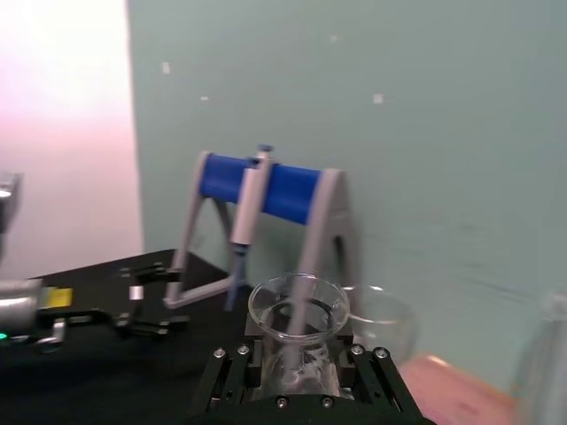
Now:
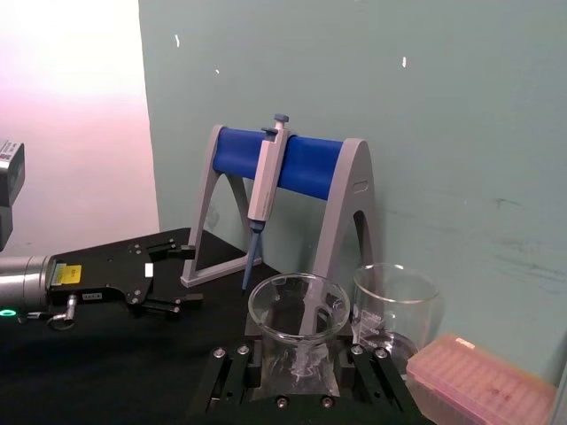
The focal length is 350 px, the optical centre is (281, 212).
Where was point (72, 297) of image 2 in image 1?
[59, 320]
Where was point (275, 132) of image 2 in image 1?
[260, 161]
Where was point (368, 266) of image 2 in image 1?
[348, 288]
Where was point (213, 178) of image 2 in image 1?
[199, 201]
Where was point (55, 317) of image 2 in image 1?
[41, 340]
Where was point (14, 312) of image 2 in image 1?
[4, 336]
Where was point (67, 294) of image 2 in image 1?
[54, 317]
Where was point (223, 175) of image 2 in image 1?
[209, 199]
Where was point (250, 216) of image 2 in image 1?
[234, 239]
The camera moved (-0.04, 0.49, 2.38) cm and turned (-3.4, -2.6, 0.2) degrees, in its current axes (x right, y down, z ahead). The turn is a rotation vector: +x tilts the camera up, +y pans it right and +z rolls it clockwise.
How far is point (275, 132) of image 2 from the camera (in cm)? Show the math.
Match in image 1: (260, 161)
Lens distortion: small
Without the rotation = (260, 161) rotated by (3.4, 2.6, -0.2) degrees = (276, 140)
Shift in y = 140 - 132 = 8 px, too small to triangulate
Depth by eye ≈ 42.9 cm
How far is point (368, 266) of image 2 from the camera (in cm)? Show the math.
Match in image 1: (348, 288)
Lens distortion: small
Without the rotation = (348, 288) rotated by (3.4, 2.6, -0.2) degrees = (364, 267)
Shift in x = 364 - 368 = -4 px, too small to triangulate
Depth by eye ≈ 44.2 cm
